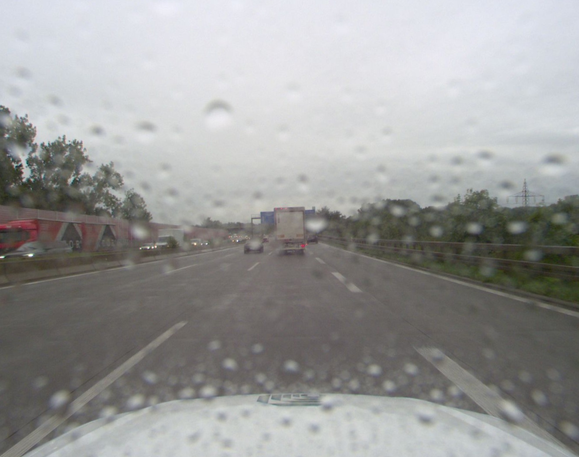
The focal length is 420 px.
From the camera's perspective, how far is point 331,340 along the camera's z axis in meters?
6.13

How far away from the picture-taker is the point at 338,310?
8.49m

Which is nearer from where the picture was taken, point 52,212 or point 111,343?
point 111,343

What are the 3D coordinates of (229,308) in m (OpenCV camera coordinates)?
(-1.29, 1.72, 9.15)

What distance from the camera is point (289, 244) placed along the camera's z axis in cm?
3435

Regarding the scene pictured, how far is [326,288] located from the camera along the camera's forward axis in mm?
12032

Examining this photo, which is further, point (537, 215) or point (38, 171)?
point (38, 171)

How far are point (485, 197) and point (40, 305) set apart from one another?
925 inches

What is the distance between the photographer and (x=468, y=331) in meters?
6.45

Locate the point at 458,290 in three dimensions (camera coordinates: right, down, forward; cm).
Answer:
(442, 162, 1100)

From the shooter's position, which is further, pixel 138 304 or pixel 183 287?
pixel 183 287

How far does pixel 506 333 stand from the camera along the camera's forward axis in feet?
20.7

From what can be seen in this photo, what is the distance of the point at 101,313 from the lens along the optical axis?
8.71m

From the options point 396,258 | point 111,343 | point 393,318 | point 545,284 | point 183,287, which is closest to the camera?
point 111,343

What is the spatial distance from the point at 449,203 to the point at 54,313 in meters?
24.6

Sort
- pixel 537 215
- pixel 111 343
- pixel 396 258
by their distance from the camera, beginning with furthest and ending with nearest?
pixel 396 258, pixel 537 215, pixel 111 343

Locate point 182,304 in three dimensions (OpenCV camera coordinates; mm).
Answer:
(-2447, 1740, 9648)

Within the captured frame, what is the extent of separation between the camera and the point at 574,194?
1006 inches

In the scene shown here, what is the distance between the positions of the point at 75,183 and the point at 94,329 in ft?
258

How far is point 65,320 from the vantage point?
8276 millimetres

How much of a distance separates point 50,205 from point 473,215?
5876 centimetres

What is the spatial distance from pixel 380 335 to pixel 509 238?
75.5 ft

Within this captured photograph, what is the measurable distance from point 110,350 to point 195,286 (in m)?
7.66
